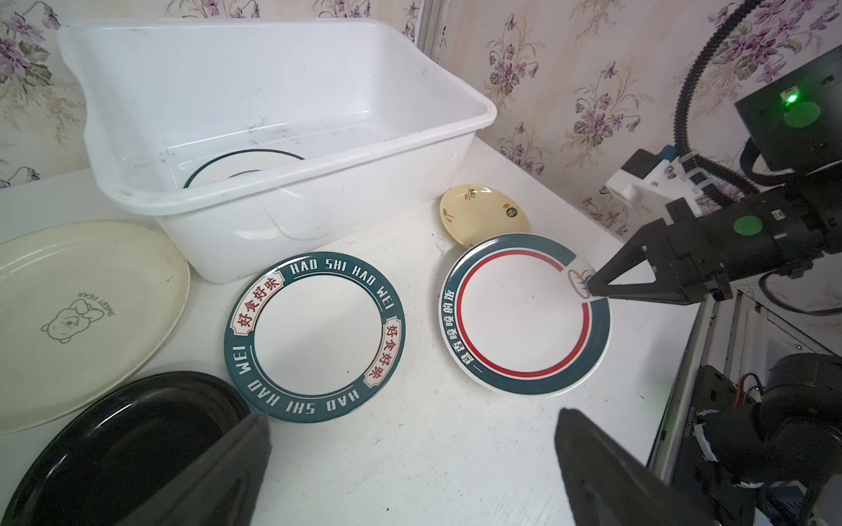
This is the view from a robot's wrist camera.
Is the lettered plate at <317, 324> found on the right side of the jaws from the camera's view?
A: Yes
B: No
B: No
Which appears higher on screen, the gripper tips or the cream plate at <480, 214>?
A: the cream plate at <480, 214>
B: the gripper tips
A: the cream plate at <480, 214>
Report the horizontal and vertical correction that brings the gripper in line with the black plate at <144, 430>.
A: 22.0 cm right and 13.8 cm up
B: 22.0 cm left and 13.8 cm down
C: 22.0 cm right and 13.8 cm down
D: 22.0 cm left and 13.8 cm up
B: 22.0 cm left and 13.8 cm down
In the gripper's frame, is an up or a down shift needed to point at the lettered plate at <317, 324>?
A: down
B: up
A: down
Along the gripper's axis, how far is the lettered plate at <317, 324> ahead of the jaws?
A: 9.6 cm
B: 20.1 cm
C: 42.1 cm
B: 20.1 cm
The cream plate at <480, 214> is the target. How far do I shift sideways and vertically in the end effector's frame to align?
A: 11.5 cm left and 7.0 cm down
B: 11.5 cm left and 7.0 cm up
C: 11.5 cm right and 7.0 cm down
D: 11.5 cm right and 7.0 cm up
C: 11.5 cm right and 7.0 cm down
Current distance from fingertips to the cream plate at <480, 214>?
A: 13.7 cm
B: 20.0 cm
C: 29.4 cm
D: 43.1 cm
D: 43.1 cm
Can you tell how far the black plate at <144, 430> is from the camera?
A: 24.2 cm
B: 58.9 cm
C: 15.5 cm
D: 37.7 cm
A: 24.2 cm
